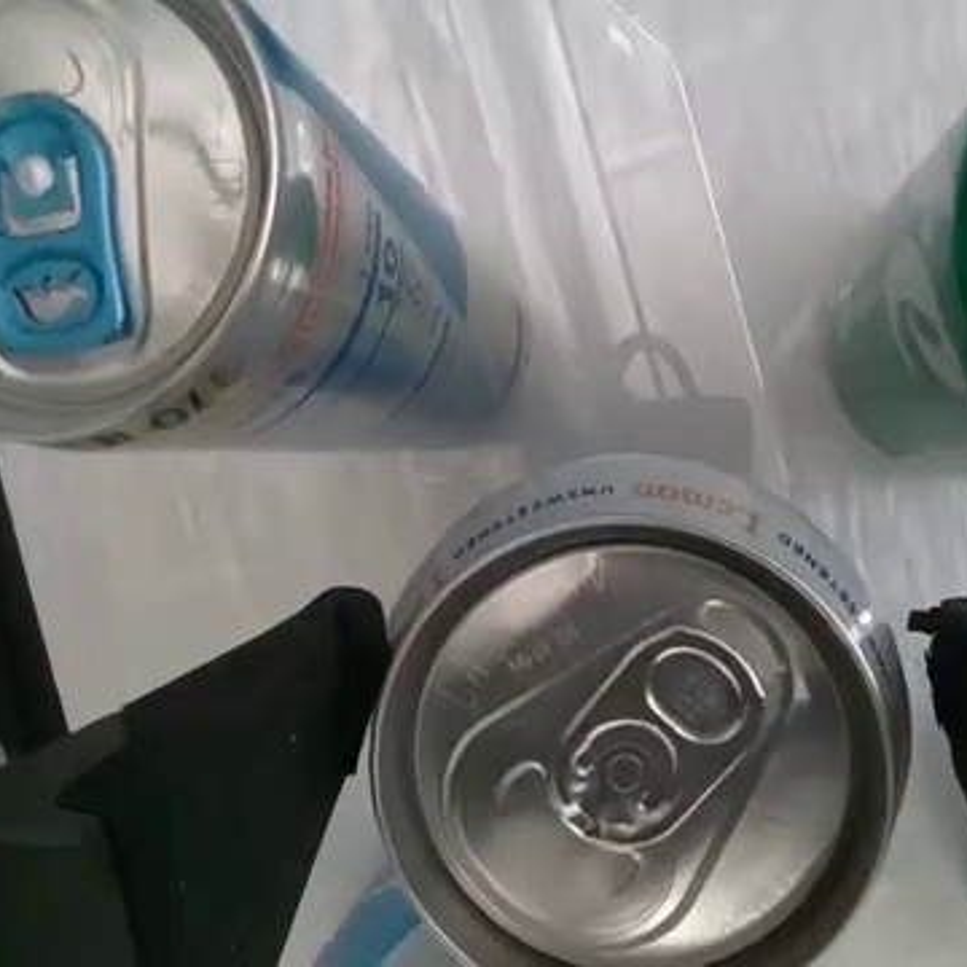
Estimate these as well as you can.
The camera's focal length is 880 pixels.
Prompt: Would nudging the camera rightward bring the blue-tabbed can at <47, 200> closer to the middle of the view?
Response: no

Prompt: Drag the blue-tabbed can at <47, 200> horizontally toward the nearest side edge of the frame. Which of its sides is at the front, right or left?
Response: left

